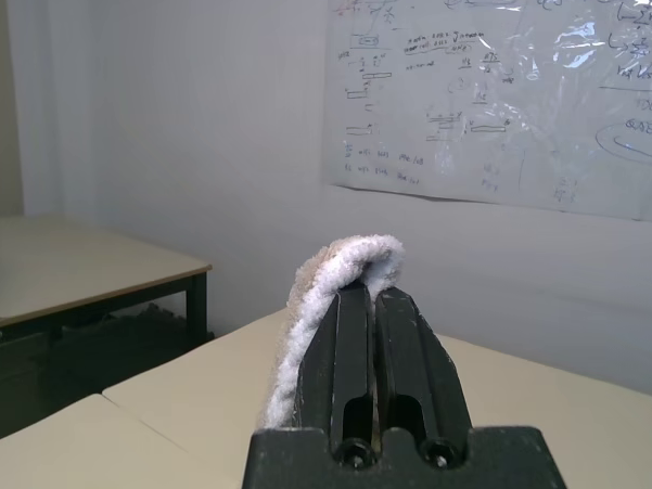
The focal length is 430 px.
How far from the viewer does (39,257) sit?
130.2 cm

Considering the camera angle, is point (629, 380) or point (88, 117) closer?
point (629, 380)

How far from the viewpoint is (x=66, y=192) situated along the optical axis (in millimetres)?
2111

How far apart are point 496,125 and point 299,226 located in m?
0.701

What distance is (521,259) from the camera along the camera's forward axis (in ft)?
3.633

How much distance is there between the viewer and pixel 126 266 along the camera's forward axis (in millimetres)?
1278

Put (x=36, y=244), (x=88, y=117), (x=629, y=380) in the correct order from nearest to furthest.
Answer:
(x=629, y=380) < (x=36, y=244) < (x=88, y=117)

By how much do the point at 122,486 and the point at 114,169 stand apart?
1773mm

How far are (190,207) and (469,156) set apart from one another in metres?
1.128

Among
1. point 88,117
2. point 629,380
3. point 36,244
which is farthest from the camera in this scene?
point 88,117

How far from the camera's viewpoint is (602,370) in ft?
3.447

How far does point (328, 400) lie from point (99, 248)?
5.137 feet

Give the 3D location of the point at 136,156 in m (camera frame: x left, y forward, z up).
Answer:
(0.836, 1.877, 0.387)

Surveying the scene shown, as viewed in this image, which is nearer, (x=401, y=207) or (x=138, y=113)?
(x=401, y=207)

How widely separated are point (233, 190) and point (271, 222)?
0.206 metres

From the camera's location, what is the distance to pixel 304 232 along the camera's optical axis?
1482mm

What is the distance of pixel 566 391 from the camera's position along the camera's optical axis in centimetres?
75.9

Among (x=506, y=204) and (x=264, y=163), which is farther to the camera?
(x=264, y=163)

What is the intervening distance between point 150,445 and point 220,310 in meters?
1.255

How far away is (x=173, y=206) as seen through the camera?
181.5 cm

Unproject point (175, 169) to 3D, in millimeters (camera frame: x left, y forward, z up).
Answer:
(621, 1760, 308)

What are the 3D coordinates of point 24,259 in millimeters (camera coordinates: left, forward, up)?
(905, 1267, -46)

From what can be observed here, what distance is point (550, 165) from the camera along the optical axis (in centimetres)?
102.9
